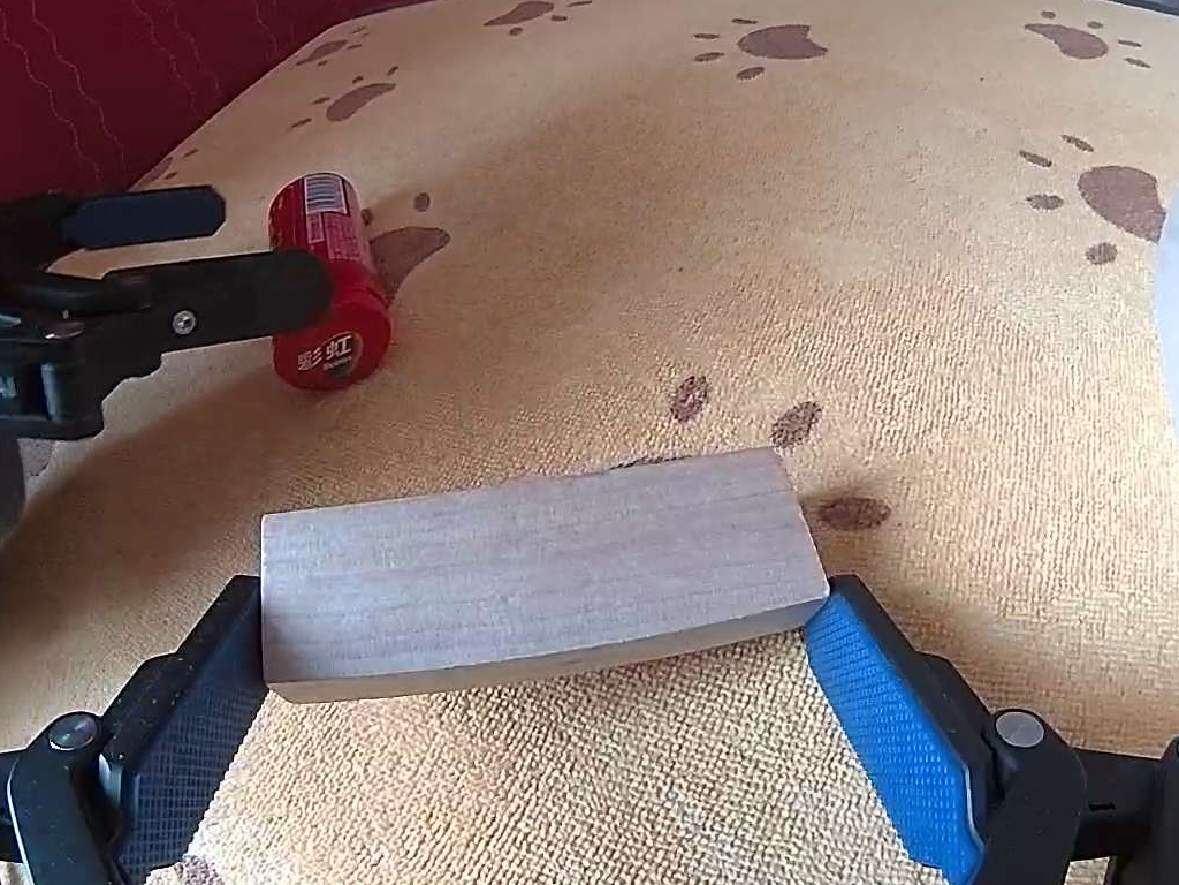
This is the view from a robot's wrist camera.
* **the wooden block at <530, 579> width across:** 0.032 metres.
